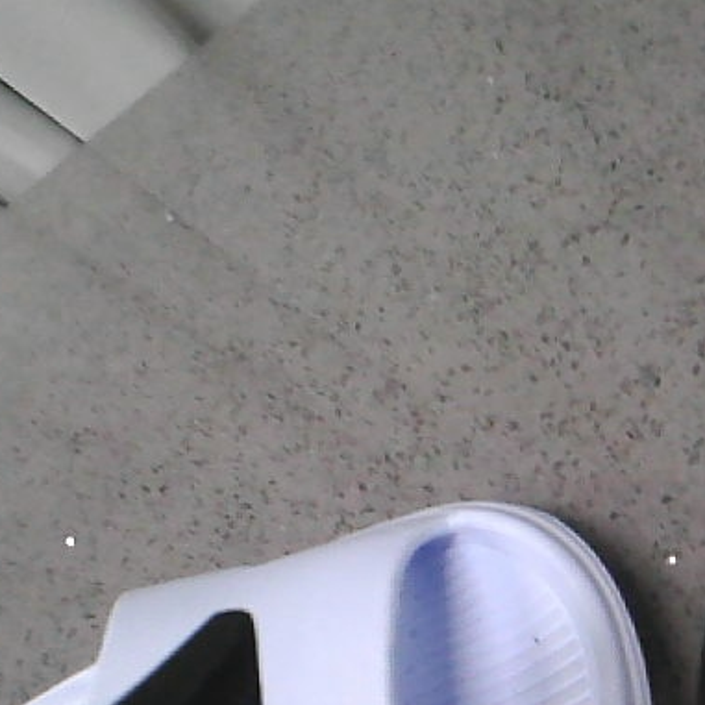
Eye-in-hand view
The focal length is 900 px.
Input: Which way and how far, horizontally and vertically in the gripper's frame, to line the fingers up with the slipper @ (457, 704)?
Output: It's 0.5 cm to the left and 6.3 cm down in the gripper's frame.
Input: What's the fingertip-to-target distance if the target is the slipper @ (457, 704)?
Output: It's 9.8 cm.
